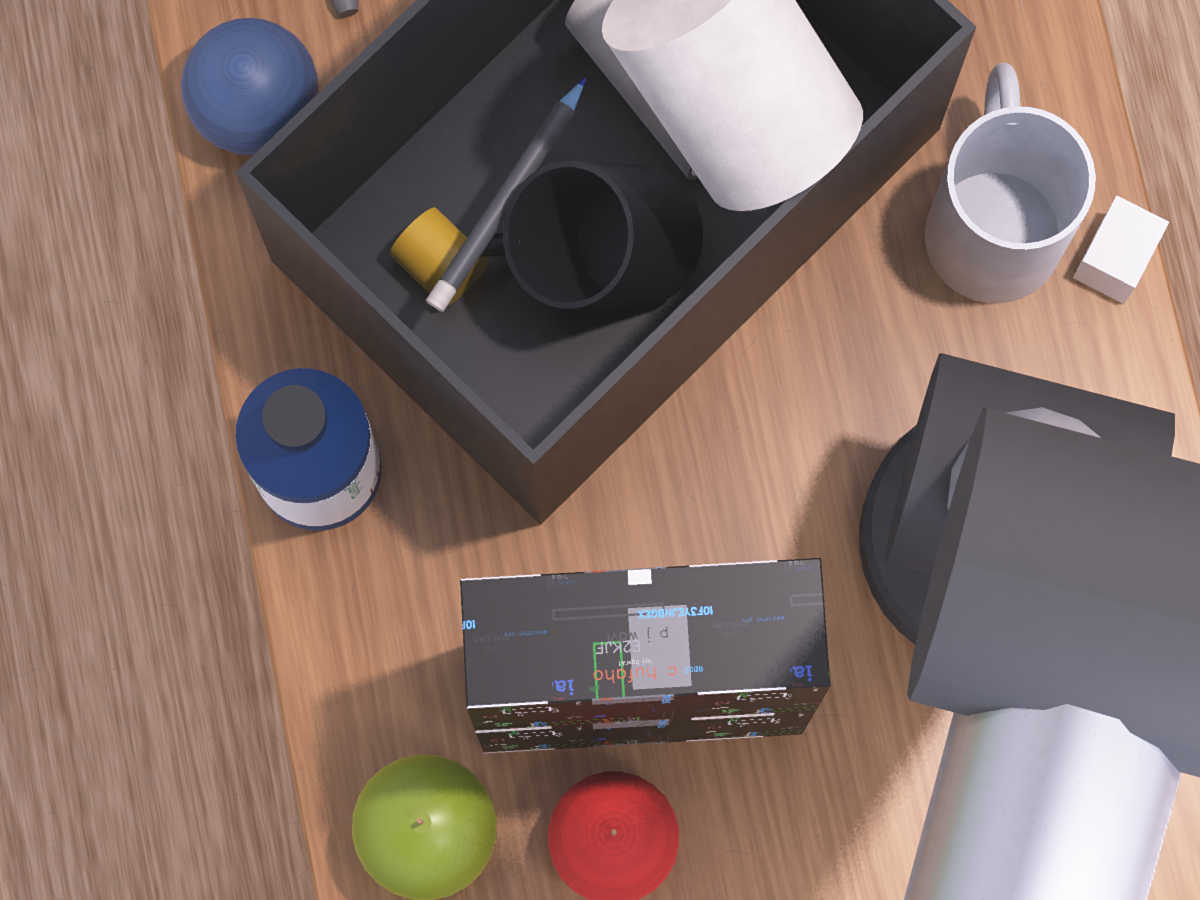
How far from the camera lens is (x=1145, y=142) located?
233.6cm

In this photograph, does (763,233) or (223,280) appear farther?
(223,280)

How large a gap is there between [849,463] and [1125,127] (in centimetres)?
23.5

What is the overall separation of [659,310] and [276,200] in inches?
9.80

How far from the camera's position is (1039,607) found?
1.03m

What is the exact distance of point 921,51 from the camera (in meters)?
1.60

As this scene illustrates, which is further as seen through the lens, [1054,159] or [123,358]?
[123,358]

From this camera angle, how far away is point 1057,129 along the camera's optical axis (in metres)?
1.58

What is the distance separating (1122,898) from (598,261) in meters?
0.67

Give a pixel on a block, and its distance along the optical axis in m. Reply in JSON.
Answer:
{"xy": [1120, 250], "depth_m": 1.642}

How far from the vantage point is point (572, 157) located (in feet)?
5.53

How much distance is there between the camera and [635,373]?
151.6 cm

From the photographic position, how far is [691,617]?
1430mm

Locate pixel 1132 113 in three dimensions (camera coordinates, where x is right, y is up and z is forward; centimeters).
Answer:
(39.1, 24.7, 234.0)

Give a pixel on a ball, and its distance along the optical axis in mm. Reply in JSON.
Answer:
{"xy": [246, 83], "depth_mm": 1624}

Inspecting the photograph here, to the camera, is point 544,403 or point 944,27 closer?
point 944,27

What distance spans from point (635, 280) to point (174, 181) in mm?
822

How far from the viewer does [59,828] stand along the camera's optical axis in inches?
88.23

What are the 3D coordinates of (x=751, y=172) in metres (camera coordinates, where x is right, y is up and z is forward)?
(0.071, 0.130, 1.498)
